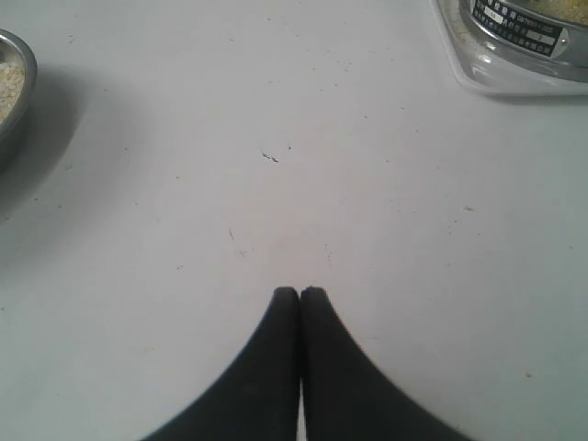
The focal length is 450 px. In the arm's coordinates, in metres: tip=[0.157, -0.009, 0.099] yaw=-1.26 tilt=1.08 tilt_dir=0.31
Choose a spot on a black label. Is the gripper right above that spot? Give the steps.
Black label: at (536, 36)
Where the gripper would land: (294, 432)
Error right in the picture ~ 0.181 m
Error up in the picture ~ 0.267 m
Picture right, in the arm's axes = (cos(yaw), sin(yaw)) = (cos(-1.26), sin(-1.26)) = (0.306, -0.952)
Picture up, in the arm's axes = (-sin(yaw), cos(yaw)) = (0.952, 0.306)
Move = error right * picture right + error up * picture up = 0.181 * (0.306, -0.952) + 0.267 * (0.952, 0.306) = (0.310, -0.091) m
Goal = tip + move = (0.157, -0.009) + (0.310, -0.091) = (0.467, -0.100) m
Length of the move = sqrt(0.310**2 + (-0.091)**2) = 0.323 m
Lined up (within 0.02 m)? 0.323 >= 0.02, so no
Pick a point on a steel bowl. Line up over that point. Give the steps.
Steel bowl: at (15, 50)
Where the gripper would land: (294, 432)
Error right in the picture ~ -0.218 m
Error up in the picture ~ 0.265 m
Picture right, in the arm's axes = (cos(yaw), sin(yaw)) = (cos(-1.26), sin(-1.26)) = (0.306, -0.952)
Picture up, in the arm's axes = (-sin(yaw), cos(yaw)) = (0.952, 0.306)
Move = error right * picture right + error up * picture up = -0.218 * (0.306, -0.952) + 0.265 * (0.952, 0.306) = (0.186, 0.289) m
Goal = tip + move = (0.157, -0.009) + (0.186, 0.289) = (0.343, 0.280) m
Length of the move = sqrt(0.186**2 + 0.289**2) = 0.344 m
Lined up before the move (within 0.02 m)? 0.344 >= 0.02, so no
